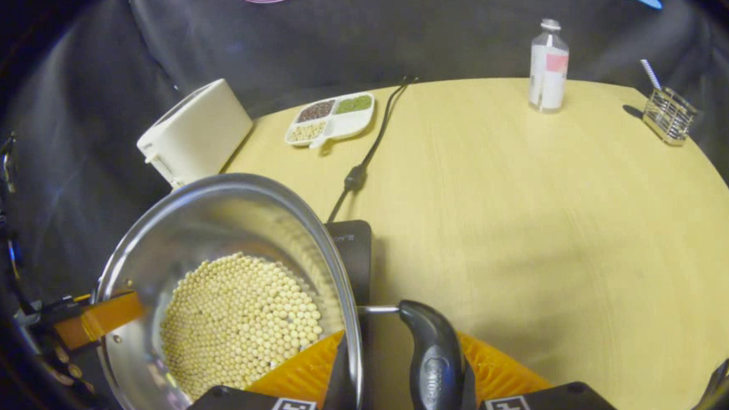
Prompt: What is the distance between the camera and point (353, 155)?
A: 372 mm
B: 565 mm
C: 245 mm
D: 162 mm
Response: A

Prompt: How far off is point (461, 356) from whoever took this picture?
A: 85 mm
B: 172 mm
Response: A

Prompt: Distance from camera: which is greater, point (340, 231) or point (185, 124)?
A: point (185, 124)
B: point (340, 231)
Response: A

